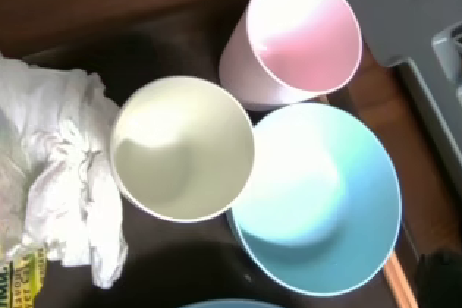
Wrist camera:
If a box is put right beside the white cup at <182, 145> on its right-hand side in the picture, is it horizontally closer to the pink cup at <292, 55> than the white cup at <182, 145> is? yes
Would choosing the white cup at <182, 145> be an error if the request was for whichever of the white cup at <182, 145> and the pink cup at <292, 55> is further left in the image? no
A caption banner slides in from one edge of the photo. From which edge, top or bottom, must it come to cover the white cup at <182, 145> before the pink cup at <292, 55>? bottom
